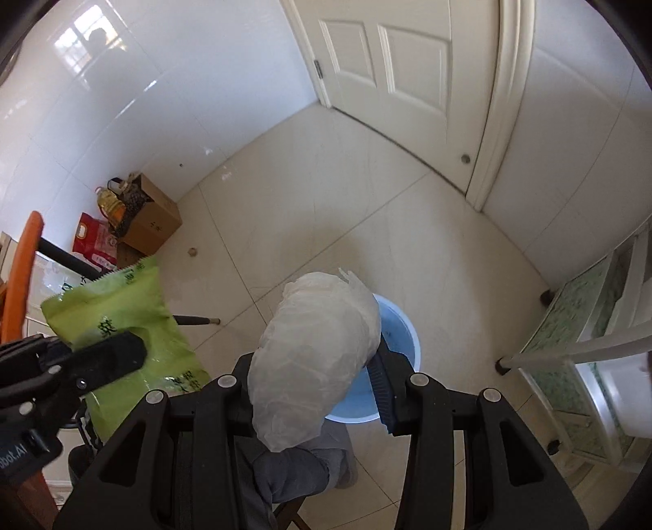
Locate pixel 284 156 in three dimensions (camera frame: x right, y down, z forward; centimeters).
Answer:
(-15.6, -50.7, 104.3)

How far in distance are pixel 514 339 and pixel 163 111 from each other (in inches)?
60.70

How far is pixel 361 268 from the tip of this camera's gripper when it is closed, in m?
0.653

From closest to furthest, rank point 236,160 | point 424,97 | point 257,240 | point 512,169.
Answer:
point 512,169 < point 424,97 < point 257,240 < point 236,160

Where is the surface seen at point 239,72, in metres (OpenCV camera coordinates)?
(-0.353, -0.877, 0.820)

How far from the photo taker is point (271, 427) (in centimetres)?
7.4

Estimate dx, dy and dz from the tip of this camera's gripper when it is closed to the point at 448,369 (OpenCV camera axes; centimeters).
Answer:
(35.8, 24.1, 46.7)

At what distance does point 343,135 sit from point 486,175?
0.660m

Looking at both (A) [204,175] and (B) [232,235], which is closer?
(B) [232,235]

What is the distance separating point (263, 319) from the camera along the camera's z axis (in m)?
0.788

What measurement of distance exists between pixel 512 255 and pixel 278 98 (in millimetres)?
1230

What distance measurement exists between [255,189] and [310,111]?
0.558 metres

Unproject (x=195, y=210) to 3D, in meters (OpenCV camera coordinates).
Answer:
(-0.589, -0.279, 1.070)

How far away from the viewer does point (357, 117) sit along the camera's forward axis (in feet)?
3.287

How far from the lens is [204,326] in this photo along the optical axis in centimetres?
83.3

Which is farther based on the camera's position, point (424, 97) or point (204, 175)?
point (204, 175)

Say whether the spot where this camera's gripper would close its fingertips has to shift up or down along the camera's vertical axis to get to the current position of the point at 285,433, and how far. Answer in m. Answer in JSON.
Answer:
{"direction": "down", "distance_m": 0.022}

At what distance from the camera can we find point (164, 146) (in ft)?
2.910

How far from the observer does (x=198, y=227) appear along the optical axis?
102.2 cm

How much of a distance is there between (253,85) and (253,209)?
2.034 ft

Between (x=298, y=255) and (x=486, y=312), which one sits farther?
(x=298, y=255)

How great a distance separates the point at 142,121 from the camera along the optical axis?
0.730 metres

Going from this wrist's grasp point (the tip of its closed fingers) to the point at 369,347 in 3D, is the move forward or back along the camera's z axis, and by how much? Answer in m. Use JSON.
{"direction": "back", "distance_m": 0.030}

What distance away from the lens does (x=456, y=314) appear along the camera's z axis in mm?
643

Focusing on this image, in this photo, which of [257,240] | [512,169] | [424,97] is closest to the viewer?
[512,169]

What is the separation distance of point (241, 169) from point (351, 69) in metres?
0.671

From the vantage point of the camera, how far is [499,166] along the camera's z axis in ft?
1.690
